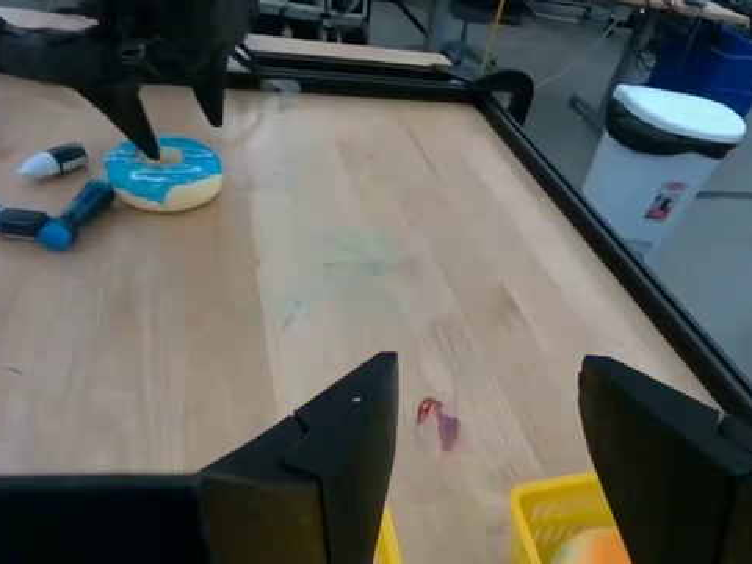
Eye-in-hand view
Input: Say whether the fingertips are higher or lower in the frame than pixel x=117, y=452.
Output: Higher
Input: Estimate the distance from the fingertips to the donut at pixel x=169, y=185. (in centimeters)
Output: 35.5
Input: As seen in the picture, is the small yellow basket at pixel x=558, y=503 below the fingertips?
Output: Yes
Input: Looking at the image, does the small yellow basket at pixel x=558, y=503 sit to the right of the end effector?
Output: Yes
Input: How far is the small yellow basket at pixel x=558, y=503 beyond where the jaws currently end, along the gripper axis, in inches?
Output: 3.4
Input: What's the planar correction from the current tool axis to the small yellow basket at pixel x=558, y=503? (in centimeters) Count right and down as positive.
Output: 4.4, 12.0
